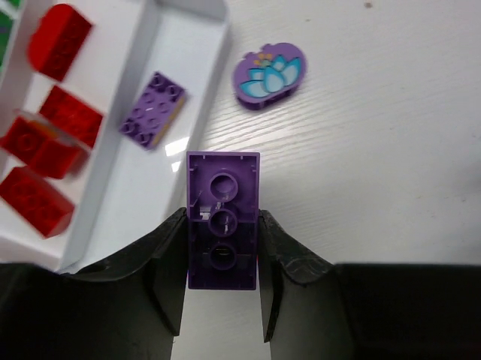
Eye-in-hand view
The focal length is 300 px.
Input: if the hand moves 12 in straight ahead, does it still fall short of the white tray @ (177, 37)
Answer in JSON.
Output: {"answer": false}
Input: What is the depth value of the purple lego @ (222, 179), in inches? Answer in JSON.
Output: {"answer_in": 5}
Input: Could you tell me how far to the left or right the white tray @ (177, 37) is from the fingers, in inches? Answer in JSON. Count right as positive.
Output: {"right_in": -2}
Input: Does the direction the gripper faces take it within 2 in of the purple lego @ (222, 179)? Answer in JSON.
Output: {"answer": true}
